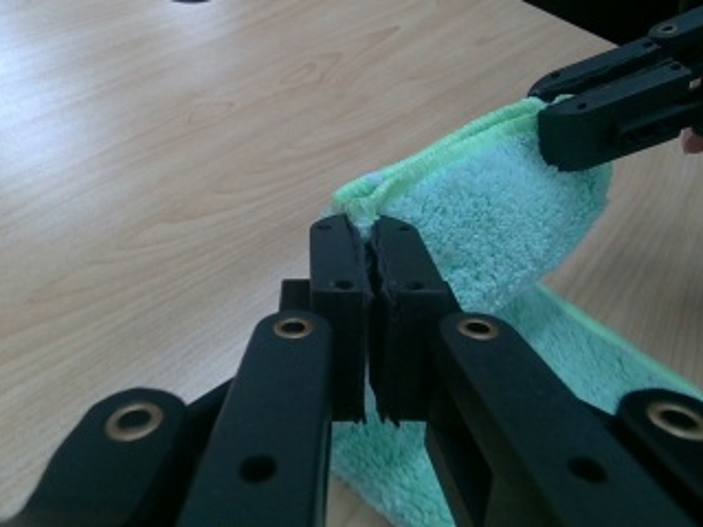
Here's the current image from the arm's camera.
Q1. depth check: the spot at x=73, y=446 vs the spot at x=139, y=299, which is farther
A1. I'd go with the spot at x=139, y=299.

Q2. Need depth of the spot at x=337, y=88 from the camera. Give it in inches. Round it.
A2. Around 12 inches.

Q3. Give the depth of the spot at x=679, y=359 relative to the camera. Give it in inches. Round it.
A3. Maybe 9 inches.

